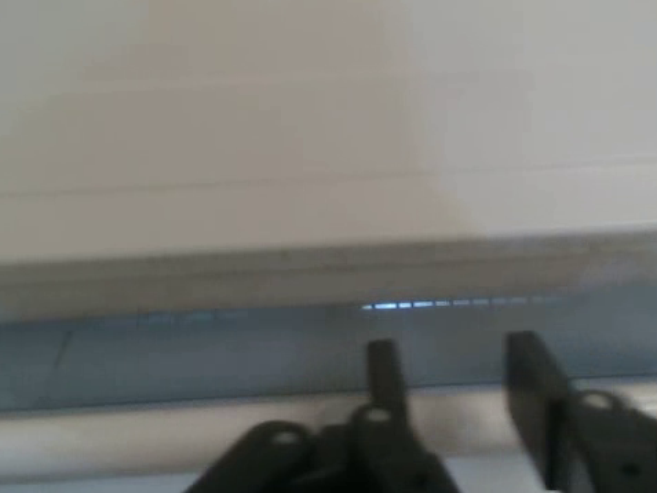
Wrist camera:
Would you say the handle at 70,441 lies more than 10 cm from where the camera is? Answer 'unknown' if you can't see it. Yes.
depth from camera for the point at 288,59 24.6 cm.
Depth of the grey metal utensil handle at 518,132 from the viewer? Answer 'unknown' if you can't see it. unknown
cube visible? No.
